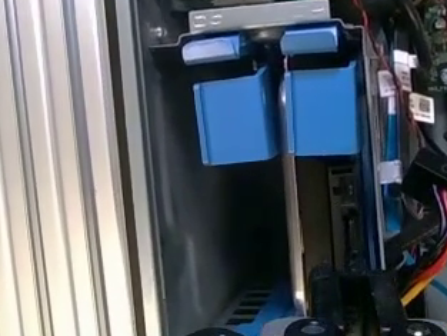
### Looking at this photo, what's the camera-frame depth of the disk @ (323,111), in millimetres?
168 millimetres

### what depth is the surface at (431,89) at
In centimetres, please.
28.5 centimetres

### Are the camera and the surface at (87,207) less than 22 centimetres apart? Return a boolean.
false

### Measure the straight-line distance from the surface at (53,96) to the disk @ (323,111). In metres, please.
0.245 metres

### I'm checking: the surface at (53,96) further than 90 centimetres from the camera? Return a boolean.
false

